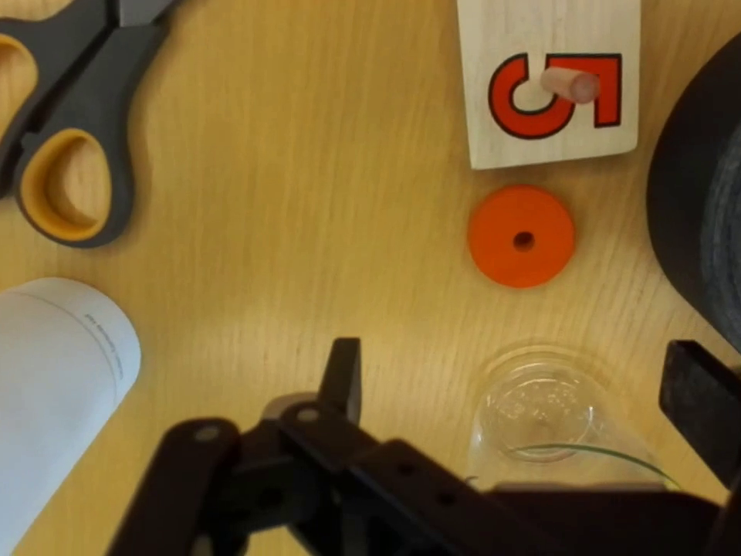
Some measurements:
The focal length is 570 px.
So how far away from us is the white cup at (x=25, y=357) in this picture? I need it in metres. roughly 0.175 metres
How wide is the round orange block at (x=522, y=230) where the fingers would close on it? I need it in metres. roughly 0.035 metres
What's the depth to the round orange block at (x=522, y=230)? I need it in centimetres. roughly 19.3 centimetres
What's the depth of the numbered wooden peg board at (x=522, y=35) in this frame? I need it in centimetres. roughly 17.0 centimetres
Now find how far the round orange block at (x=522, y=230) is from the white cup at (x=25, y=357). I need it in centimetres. roughly 16.3 centimetres
